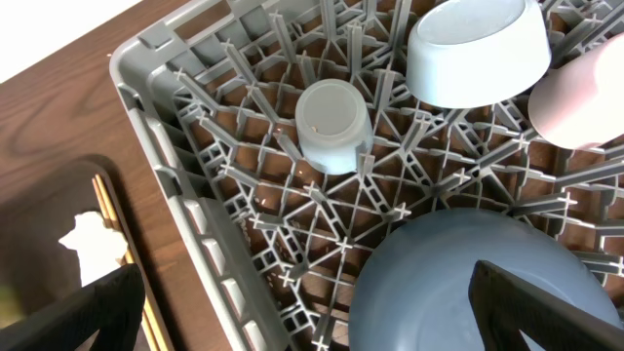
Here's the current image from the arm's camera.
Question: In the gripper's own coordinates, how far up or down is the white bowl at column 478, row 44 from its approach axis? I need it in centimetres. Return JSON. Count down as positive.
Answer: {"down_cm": -6.2}

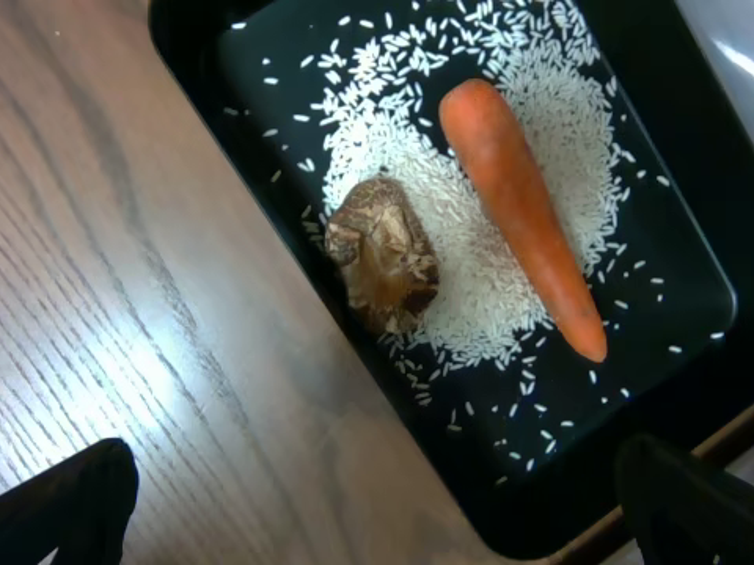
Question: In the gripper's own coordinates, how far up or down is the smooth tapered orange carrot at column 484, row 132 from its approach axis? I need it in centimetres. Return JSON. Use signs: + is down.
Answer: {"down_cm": -3.5}

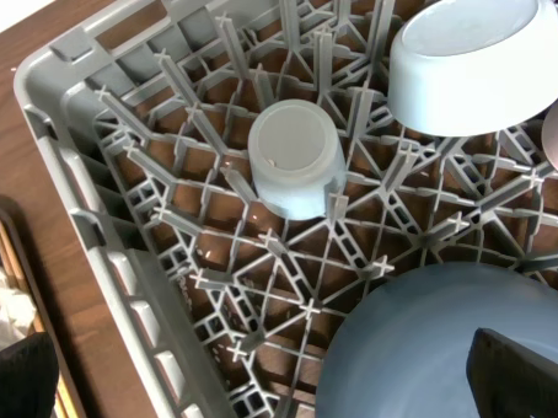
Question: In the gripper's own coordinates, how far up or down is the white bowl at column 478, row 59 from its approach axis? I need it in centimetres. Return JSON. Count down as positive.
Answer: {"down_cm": -6.0}

